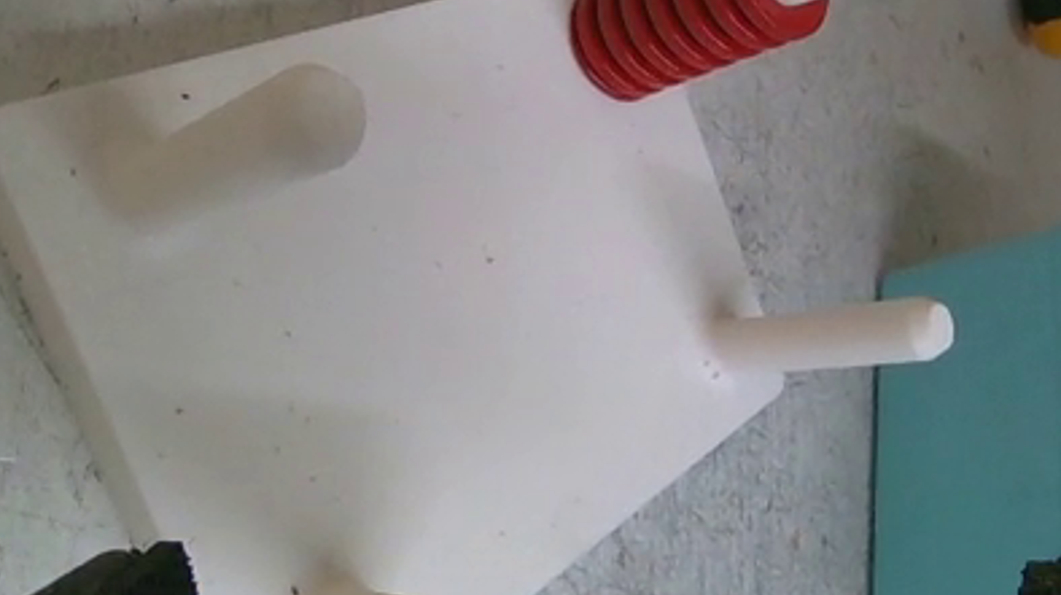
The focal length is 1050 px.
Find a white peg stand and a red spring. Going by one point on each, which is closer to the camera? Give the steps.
White peg stand: pixel (391, 340), depth ≈ 19.7 cm
Red spring: pixel (690, 9), depth ≈ 21.8 cm
Comparison: 19.7 < 21.8
Closer to the camera: white peg stand
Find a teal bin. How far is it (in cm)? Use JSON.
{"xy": [989, 432], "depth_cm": 29.8}
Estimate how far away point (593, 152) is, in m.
0.241
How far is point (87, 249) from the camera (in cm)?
16.2
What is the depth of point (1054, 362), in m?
0.285
